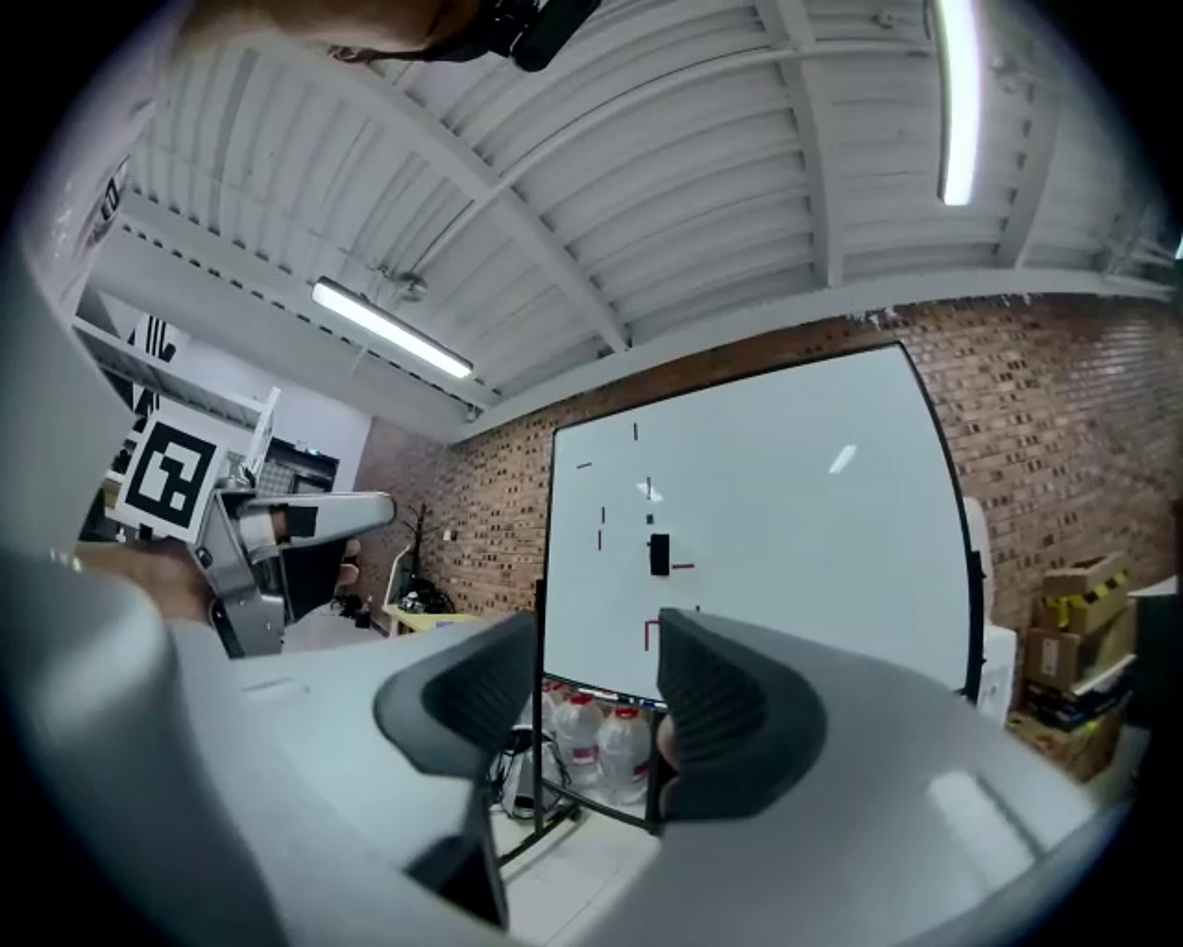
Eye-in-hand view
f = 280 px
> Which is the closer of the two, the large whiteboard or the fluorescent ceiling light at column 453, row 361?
large whiteboard
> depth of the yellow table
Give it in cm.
158.4
